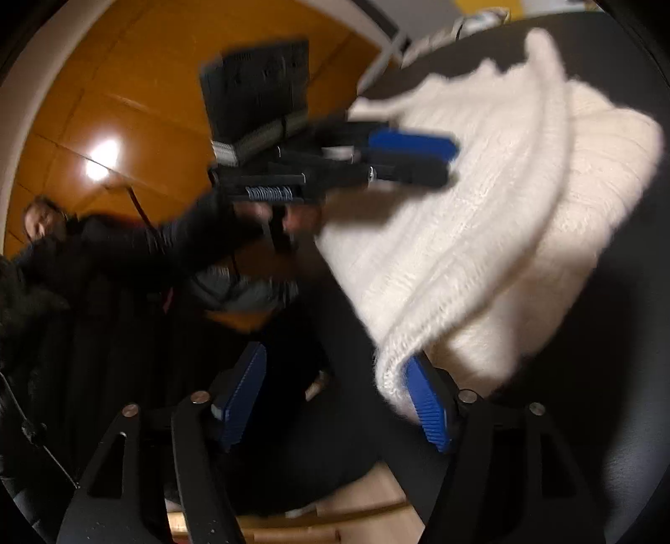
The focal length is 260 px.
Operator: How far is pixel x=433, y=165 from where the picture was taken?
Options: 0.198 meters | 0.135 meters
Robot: 0.135 meters
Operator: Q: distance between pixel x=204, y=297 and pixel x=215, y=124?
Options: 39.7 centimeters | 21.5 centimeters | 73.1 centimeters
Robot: 73.1 centimeters
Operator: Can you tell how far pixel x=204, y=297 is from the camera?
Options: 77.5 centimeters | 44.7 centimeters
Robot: 77.5 centimeters
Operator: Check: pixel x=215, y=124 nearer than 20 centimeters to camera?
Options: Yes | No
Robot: Yes
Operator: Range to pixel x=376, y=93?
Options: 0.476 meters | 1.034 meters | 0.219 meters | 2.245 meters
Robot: 0.476 meters
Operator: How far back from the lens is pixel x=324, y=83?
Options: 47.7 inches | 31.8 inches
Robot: 47.7 inches
